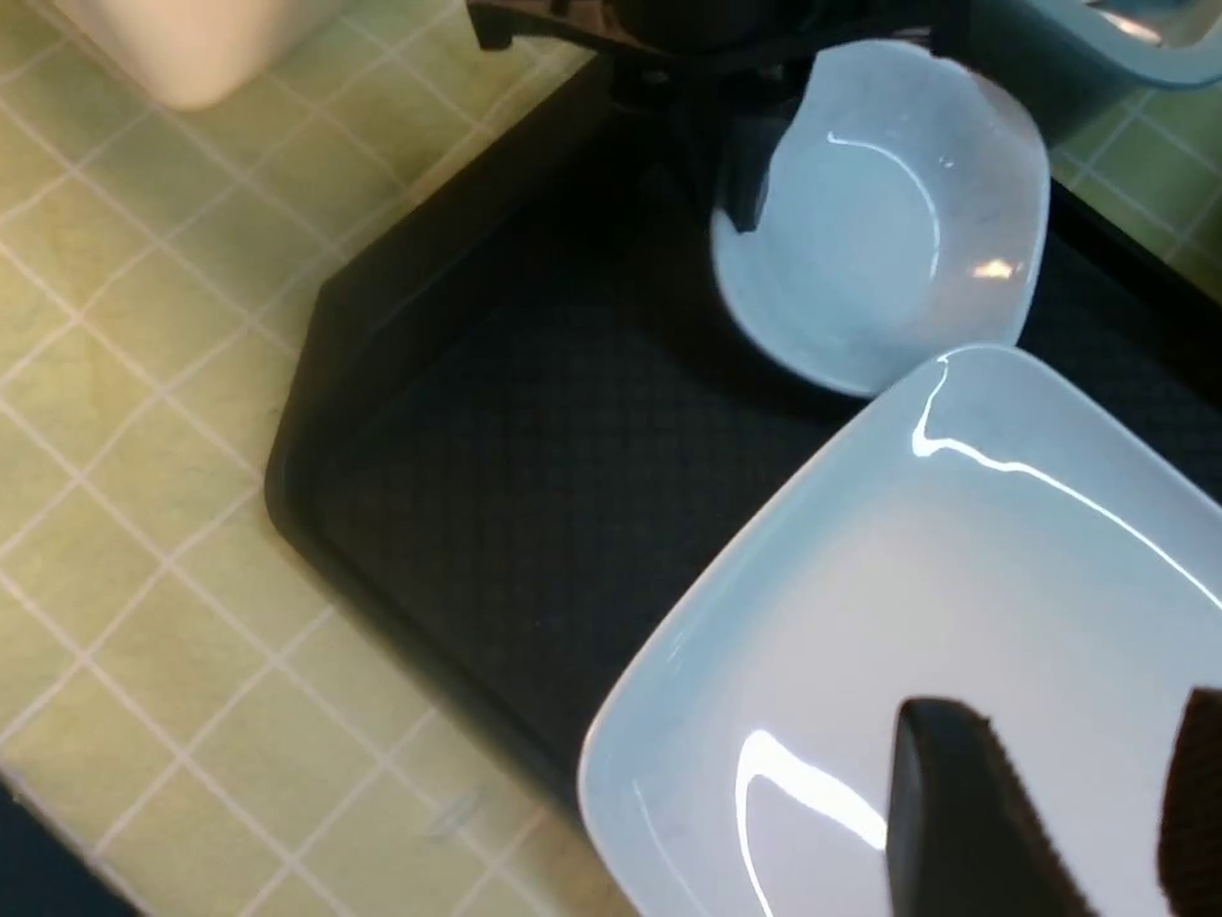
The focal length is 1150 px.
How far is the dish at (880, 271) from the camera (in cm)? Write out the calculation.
Physical span ≈ 12.1 cm
Edge pixels: (799, 374), (992, 84)
Apparent span = √((992 − 799)² + (374 − 84)²) = 348 px
Depth = focal length × physical span ÷ apparent span = 1150 × 12.1 ÷ 348 = 40.0 cm
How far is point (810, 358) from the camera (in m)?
0.395
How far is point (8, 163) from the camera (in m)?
0.434
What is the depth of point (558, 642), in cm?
37.6
